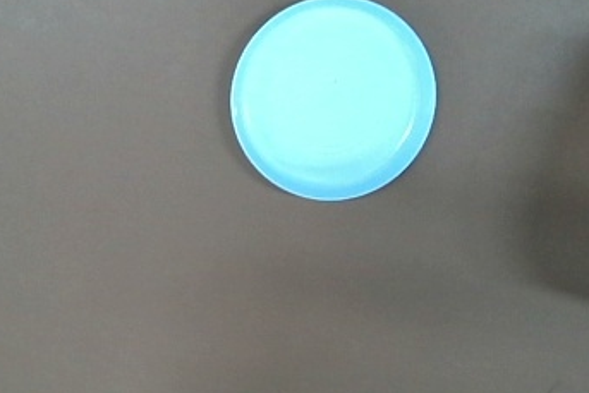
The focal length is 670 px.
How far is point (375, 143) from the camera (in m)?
0.625
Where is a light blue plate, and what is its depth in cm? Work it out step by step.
Location: (335, 78)
Edge pixels: (230, 98), (435, 98)
Size in pixels = 435 - 230 = 205 px
True size ≈ 18.6 cm
Depth = focal length * true size / size in pixels = 670 * 18.6 / 205 = 60.8 cm
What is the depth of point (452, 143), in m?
0.627
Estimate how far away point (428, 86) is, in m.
0.602
